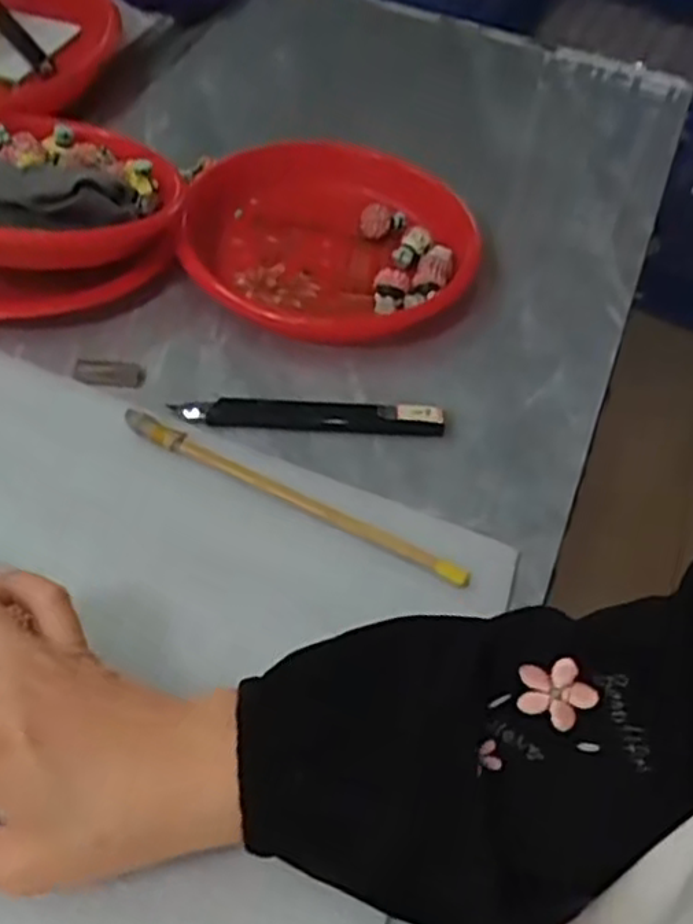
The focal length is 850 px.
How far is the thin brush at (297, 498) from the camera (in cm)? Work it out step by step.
Edge pixels: (124, 416), (468, 585)
Real size parallel to the image plane ≈ 18.0 cm
Apparent size = √((468 - 124)² + (585 - 416)²) = 383 px
Depth = focal length · real size / apparent size = 850 · 18.0 / 383 = 39.9 cm
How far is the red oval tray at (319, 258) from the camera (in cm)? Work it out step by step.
Edge pixels: (181, 218), (480, 268)
Real size parallel to the image plane ≈ 18.2 cm
Apparent size = √((480 - 181)² + (268 - 218)²) = 303 px
Depth = focal length · real size / apparent size = 850 · 18.2 / 303 = 51.1 cm
